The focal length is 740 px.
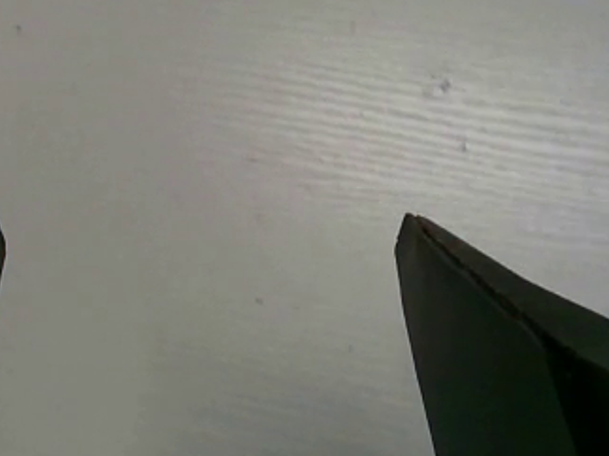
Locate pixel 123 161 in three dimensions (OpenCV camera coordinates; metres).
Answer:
(-0.074, -0.027, 0.294)

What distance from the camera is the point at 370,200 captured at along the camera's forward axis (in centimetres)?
26.6

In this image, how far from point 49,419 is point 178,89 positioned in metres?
0.141

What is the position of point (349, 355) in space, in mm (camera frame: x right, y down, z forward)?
(15, 43, 264)

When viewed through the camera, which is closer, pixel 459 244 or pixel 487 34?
pixel 459 244

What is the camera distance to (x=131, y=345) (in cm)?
28.6

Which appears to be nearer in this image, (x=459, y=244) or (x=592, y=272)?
(x=459, y=244)

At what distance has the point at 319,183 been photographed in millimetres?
271

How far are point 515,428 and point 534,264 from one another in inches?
6.35

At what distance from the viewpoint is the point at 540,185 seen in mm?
252

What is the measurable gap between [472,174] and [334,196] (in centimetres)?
4.8

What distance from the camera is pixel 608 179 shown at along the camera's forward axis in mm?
247

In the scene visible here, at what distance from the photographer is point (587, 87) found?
250mm

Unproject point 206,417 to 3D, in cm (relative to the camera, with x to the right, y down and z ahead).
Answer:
(-3.6, 6.9, 27.5)

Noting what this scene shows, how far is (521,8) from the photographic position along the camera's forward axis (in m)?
0.258

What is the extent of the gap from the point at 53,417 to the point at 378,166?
160 millimetres

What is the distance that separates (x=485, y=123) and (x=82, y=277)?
166 millimetres

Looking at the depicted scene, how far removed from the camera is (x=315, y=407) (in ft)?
0.869

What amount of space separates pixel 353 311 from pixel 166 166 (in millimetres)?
92

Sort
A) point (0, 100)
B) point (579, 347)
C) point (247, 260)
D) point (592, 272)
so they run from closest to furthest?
point (579, 347) < point (592, 272) < point (247, 260) < point (0, 100)

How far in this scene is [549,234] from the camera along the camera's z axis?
9.84 inches

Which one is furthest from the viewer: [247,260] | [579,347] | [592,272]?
[247,260]

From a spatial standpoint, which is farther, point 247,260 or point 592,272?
point 247,260
